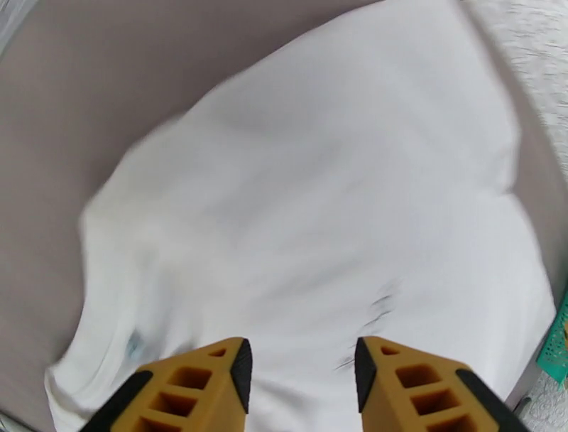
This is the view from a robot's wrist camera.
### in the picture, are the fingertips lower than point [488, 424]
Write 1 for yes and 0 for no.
0.

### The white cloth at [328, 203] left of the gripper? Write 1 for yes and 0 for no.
0

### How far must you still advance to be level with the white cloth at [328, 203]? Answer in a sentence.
Projected onto the approach axis, the distance from the fingertips to the white cloth at [328, 203] comes to 105 millimetres.

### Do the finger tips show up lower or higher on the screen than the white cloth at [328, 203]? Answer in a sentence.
The finger tips are lower in the camera image.

